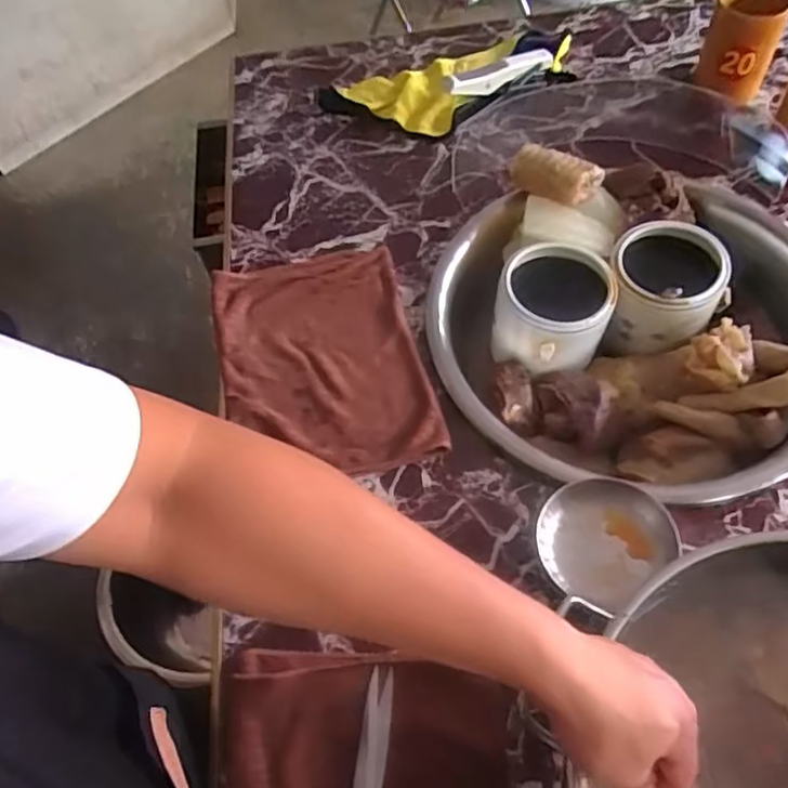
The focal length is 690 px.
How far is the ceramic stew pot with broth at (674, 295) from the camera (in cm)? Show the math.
Opposite edges: (666, 220), (666, 350)
True size ≈ 15.2 cm
Apparent size = 350 - 220 = 130 px
Distance = focal length · true size / apparent size = 690 · 15.2 / 130 = 80.7 cm
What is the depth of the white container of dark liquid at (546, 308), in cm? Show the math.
Opposite edges: (552, 243), (552, 372)
True size ≈ 14.9 cm
Apparent size = 372 - 243 = 129 px
Distance = focal length · true size / apparent size = 690 · 14.9 / 129 = 79.7 cm
